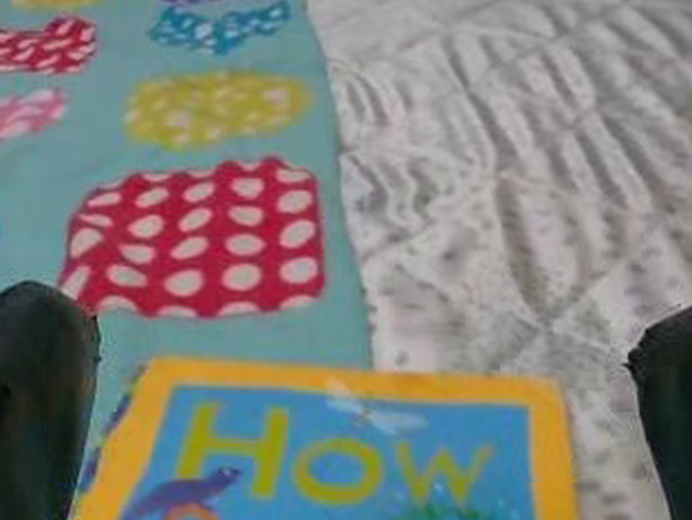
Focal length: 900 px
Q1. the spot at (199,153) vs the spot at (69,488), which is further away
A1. The spot at (199,153)

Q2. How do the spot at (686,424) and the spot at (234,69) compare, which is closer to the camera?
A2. The spot at (686,424)

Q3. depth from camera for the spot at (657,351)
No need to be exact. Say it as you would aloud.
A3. One hundred millimetres

